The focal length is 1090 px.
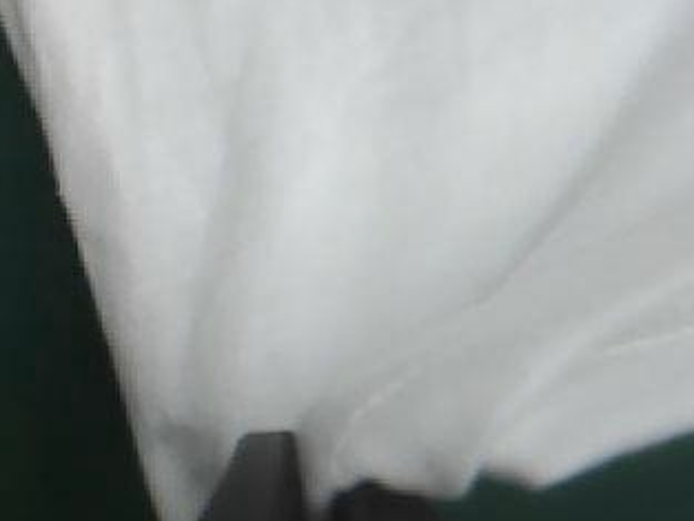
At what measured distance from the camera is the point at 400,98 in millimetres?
159

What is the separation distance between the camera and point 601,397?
0.549 feet

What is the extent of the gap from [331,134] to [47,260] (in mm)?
45

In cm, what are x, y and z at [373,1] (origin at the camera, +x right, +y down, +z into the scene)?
(0.4, -3.8, 15.9)

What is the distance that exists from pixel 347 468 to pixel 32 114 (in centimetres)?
7.8

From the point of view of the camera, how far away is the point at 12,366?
15.9cm

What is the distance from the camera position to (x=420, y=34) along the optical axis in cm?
16.0

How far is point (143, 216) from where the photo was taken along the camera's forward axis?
0.150m

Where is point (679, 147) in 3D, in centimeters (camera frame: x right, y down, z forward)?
(5.0, -1.7, 16.8)

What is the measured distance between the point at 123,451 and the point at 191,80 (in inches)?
2.18

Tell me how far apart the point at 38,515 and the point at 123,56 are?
68 mm

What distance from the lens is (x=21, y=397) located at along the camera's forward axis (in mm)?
159

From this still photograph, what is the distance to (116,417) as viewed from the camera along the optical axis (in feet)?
0.529

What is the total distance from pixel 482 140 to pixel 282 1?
3.5 cm

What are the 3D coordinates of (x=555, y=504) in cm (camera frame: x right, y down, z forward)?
(3.2, 3.8, 17.4)

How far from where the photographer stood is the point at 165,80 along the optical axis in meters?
0.151

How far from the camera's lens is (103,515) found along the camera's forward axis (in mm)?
163

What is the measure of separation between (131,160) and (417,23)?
0.046 meters
